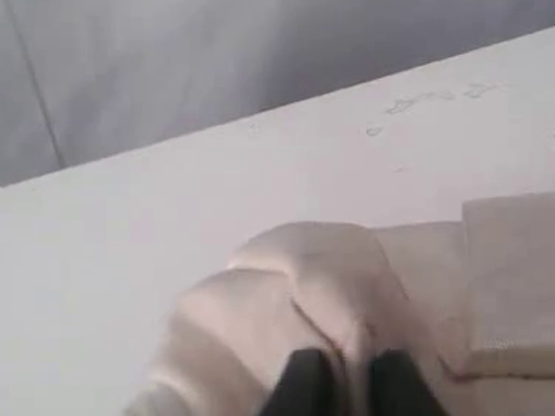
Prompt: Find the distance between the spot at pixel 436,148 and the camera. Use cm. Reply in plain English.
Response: The picture puts the spot at pixel 436,148 at a depth of 37.0cm.

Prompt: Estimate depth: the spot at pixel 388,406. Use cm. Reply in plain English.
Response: The camera's distance to the spot at pixel 388,406 comes out to 9.5cm.

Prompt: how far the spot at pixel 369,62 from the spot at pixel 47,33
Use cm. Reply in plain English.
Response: As the crow flies, the spot at pixel 369,62 to the spot at pixel 47,33 is 18.7cm.

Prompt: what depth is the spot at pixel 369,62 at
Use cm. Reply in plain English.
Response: The camera sees the spot at pixel 369,62 at a depth of 44.7cm.

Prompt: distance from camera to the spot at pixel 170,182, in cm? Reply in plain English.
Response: Measured from the camera, the spot at pixel 170,182 is 37.4cm away.

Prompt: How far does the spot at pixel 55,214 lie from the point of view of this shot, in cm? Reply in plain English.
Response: The camera is separated from the spot at pixel 55,214 by 36.5cm.

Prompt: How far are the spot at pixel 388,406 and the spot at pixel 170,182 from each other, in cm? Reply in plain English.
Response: From the spot at pixel 388,406 to the spot at pixel 170,182 it is 29.0cm.

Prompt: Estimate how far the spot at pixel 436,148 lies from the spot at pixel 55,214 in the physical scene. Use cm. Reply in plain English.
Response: Going straight from the spot at pixel 55,214 to the spot at pixel 436,148 covers 19.2cm.

